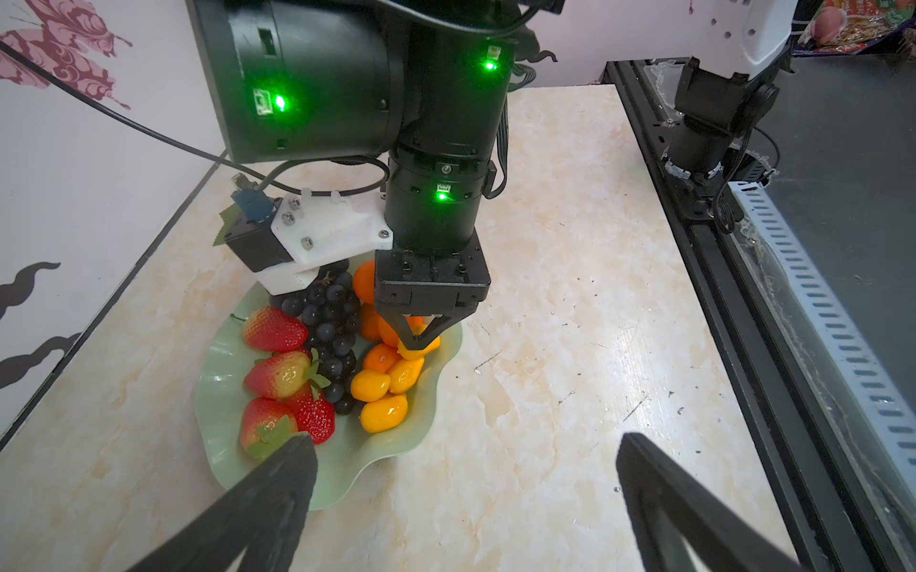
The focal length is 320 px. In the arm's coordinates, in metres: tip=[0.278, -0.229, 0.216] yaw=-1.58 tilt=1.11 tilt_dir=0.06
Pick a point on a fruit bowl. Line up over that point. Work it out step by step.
Fruit bowl: at (221, 425)
Spot straight below the gripper: (493, 500)
Error right in the image ≈ -0.210 m
Error up in the image ≈ 0.046 m
Image right, in the arm's axes = (cos(yaw), sin(yaw)) = (cos(-1.58), sin(-1.58)) = (-0.009, -1.000)
Image up, in the arm's axes = (-sin(yaw), cos(yaw)) = (1.000, -0.009)
Move = error right × image right + error up × image up = -0.210 × (-0.009, -1.000) + 0.046 × (1.000, -0.009) = (0.048, 0.210) m
New position = tip + move = (0.278, -0.229) + (0.048, 0.210) = (0.326, -0.019) m
Distance to move = √(0.048² + 0.210²) = 0.215 m
Lined up to begin with (within 0.02 m)? 0.215 ≥ 0.02, so no
